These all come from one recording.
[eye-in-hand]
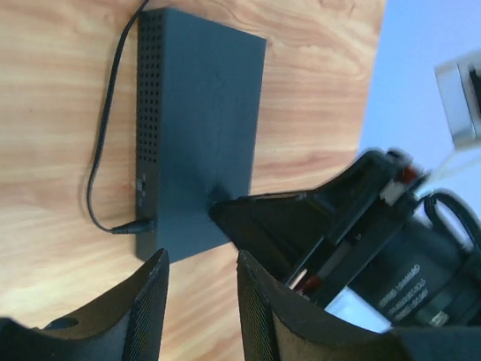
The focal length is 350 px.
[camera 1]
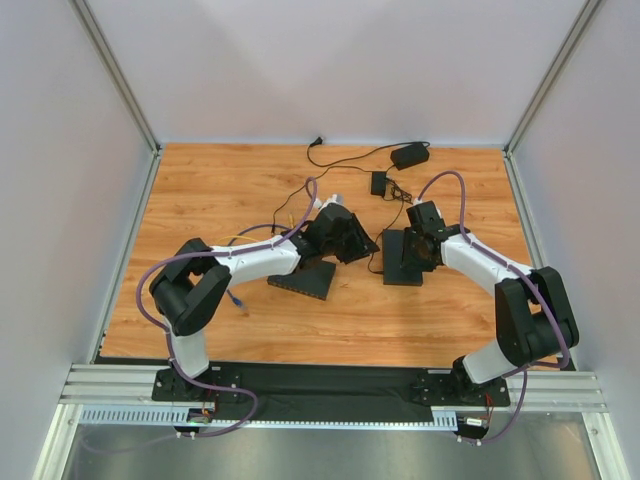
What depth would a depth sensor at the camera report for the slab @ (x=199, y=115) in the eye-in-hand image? Roughly 224 mm
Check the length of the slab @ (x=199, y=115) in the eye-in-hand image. Roughly 157 mm
